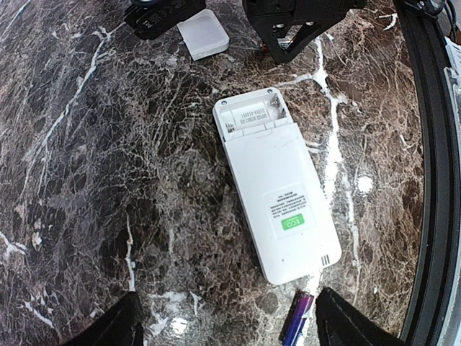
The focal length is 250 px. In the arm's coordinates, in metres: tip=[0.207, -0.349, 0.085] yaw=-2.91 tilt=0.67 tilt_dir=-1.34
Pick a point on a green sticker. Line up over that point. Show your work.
Green sticker: pixel (289, 223)
Going straight down, the gripper lands at: (229, 276)
Error right in the image ≈ 0.039 m
Error up in the image ≈ 0.035 m
Image right, in the arm's axes = (cos(yaw), sin(yaw)) = (cos(-2.91), sin(-2.91)) = (-0.973, -0.230)
Image up, in the arm's axes = (-sin(yaw), cos(yaw)) = (0.230, -0.973)
Move = error right × image right + error up × image up = 0.039 × (-0.973, -0.230) + 0.035 × (0.230, -0.973) = (-0.030, -0.043) m
Goal = tip + move = (0.207, -0.349) + (-0.030, -0.043) = (0.177, -0.392) m
Distance to move = √((-0.030)² + (-0.043)²) = 0.052 m
Already lined up (within 0.02 m)? 0.052 ≥ 0.02, so no
